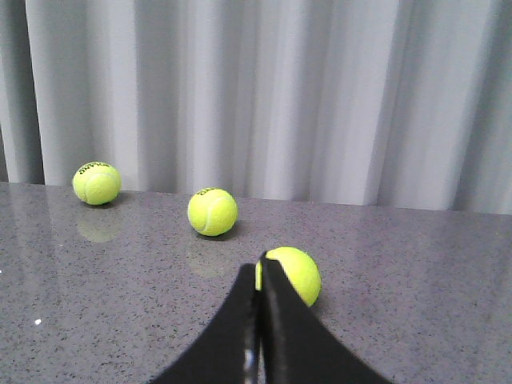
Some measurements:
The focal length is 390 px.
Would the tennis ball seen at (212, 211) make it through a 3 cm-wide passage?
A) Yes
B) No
B
